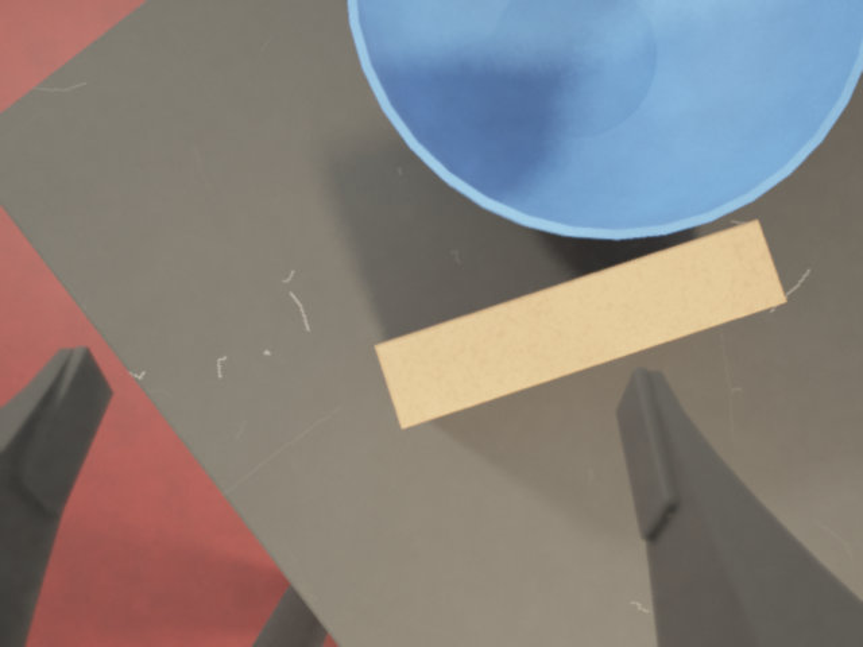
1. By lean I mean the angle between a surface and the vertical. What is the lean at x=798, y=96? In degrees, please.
21
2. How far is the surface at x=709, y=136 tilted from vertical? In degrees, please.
43
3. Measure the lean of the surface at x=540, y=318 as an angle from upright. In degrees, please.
90
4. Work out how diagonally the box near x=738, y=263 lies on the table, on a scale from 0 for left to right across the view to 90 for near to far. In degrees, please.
18
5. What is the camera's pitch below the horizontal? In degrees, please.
88
